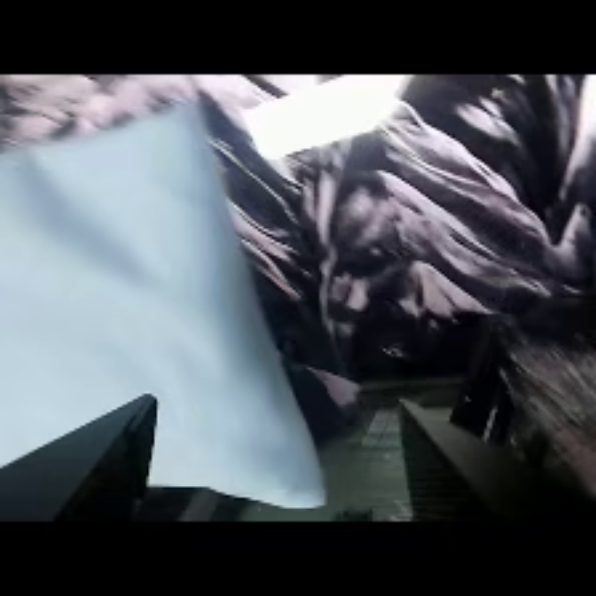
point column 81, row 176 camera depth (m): 0.267
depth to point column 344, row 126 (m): 0.198
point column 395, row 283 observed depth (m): 0.224
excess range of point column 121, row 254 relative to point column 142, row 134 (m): 0.044
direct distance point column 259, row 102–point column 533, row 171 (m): 0.090
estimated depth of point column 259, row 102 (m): 0.207
